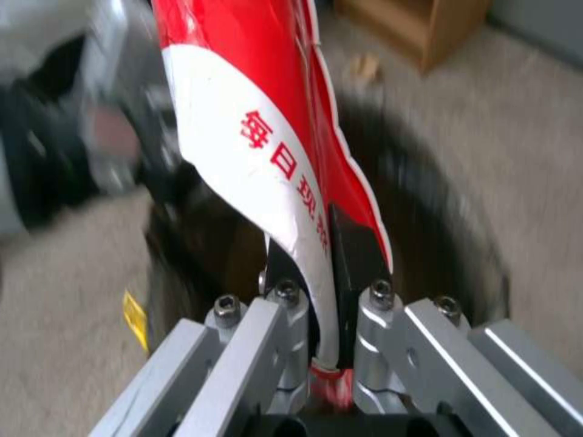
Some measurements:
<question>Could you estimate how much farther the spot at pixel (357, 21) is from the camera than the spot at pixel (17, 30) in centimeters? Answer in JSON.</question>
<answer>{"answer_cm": 49.0}</answer>
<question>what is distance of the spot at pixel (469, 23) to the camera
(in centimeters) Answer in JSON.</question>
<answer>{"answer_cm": 92.3}</answer>
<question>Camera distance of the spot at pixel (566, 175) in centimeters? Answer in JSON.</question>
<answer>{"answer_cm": 67.0}</answer>
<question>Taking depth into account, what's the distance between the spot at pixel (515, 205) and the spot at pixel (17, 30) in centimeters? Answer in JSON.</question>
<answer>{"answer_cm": 102.6}</answer>
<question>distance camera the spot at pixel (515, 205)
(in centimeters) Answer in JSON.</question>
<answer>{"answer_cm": 65.8}</answer>
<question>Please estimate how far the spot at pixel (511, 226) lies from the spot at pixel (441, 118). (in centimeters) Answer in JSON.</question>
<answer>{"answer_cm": 27.6}</answer>
